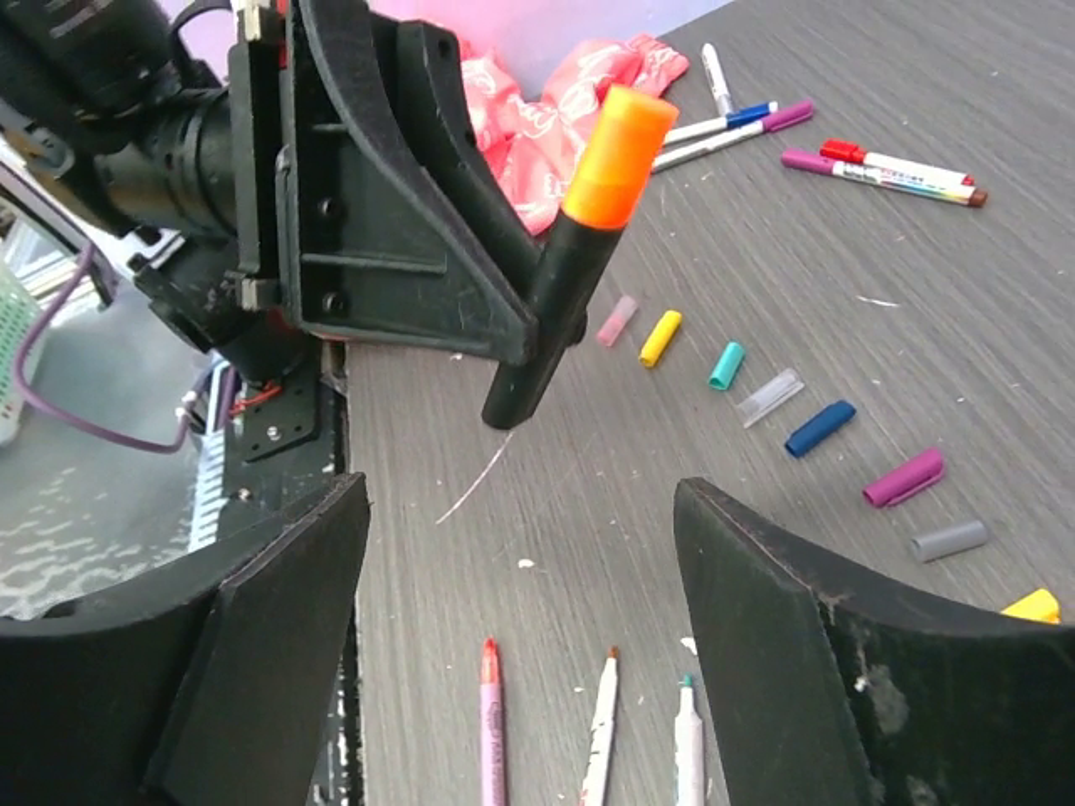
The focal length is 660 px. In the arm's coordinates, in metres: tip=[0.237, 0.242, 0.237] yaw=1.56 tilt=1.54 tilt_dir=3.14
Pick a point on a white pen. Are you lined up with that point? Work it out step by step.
White pen: pixel (689, 722)
Spot straight below the gripper: (664, 720)
Error right in the image: about 0.012 m
Error up in the image: about -0.003 m
Image right, in the arm's axes = (cos(yaw), sin(yaw)) = (cos(1.56), sin(1.56)) = (0.011, 1.000)
Image up, in the arm's axes = (-sin(yaw), cos(yaw)) = (-1.000, 0.011)
Move = error right * image right + error up * image up = 0.012 * (0.011, 1.000) + (-0.003) * (-1.000, 0.011) = (0.003, 0.012) m
New position = tip + move = (0.237, 0.242) + (0.003, 0.012) = (0.240, 0.254) m
Length of the move = sqrt(0.003^2 + 0.012^2) = 0.012 m
Lined up (within 0.02 m)? 0.012 < 0.02, so yes
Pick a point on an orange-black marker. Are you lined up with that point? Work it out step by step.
Orange-black marker: pixel (610, 180)
Spot straight below the gripper: (664, 720)
Error right in the image: about 0.032 m (as if seen from straight overhead; perspective puts the point's pixel left of the landing spot)
Error up in the image: about 0.070 m
Image right, in the arm's axes = (cos(yaw), sin(yaw)) = (cos(1.56), sin(1.56)) = (0.011, 1.000)
Image up, in the arm's axes = (-sin(yaw), cos(yaw)) = (-1.000, 0.011)
Move = error right * image right + error up * image up = 0.032 * (0.011, 1.000) + 0.070 * (-1.000, 0.011) = (-0.070, 0.033) m
New position = tip + move = (0.237, 0.242) + (-0.070, 0.033) = (0.167, 0.275) m
Length of the move = sqrt((-0.070)^2 + 0.033^2) = 0.077 m
Lined up (within 0.02 m)? 0.077 >= 0.02, so no
